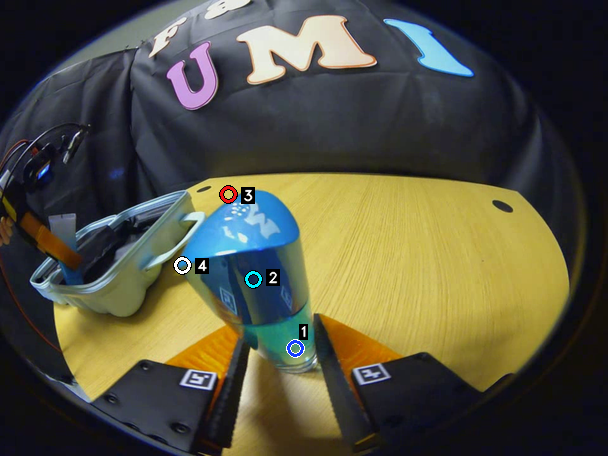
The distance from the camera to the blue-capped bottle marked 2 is 60 mm.
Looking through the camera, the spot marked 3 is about 526 mm away.
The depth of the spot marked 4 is 61 mm.
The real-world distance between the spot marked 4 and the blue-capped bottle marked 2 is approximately 26 mm.
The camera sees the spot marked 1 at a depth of 94 mm.
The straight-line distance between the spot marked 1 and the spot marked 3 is 509 mm.
